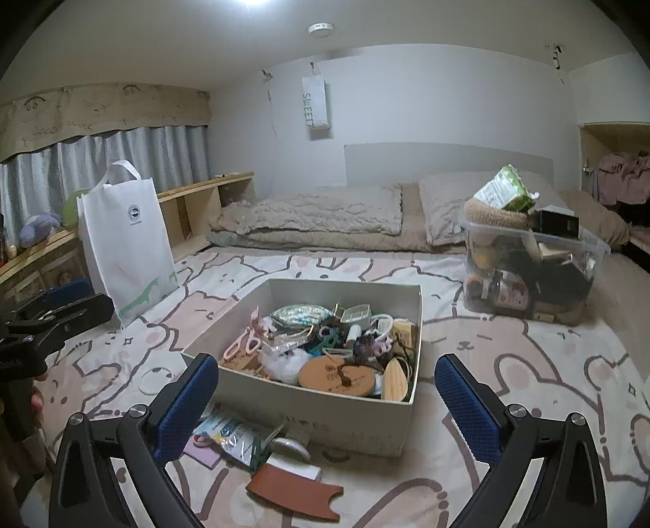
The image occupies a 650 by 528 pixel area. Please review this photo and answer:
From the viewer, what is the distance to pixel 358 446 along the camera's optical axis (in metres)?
0.247

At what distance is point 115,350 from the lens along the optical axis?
441 mm

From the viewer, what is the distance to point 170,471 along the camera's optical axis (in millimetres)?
212

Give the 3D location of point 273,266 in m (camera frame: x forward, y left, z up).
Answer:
(0.863, 0.176, -0.008)

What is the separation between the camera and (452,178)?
3.272 ft

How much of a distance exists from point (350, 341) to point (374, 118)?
1178 mm

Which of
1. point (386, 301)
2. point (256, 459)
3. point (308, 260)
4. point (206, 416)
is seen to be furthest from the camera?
point (308, 260)

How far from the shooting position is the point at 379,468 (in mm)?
229

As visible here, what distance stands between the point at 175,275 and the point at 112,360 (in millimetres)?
380

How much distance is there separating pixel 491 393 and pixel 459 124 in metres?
1.358

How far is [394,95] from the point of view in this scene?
41.82 inches

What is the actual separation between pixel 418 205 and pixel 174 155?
4.295ft

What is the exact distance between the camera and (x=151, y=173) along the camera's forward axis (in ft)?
3.511

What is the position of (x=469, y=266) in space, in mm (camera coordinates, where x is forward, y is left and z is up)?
(549, -348, -2)

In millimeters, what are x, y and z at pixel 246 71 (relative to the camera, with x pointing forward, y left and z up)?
(1146, 456, 1141)

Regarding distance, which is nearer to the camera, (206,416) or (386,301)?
(206,416)

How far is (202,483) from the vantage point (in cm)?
20.6

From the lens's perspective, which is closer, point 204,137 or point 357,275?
point 357,275

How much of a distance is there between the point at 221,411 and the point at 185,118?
1557 mm

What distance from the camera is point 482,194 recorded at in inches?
19.72

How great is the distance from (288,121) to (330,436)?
1440 mm

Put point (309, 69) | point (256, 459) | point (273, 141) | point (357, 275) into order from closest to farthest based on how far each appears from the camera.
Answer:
point (256, 459), point (357, 275), point (309, 69), point (273, 141)

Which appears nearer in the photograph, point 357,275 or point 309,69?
point 357,275
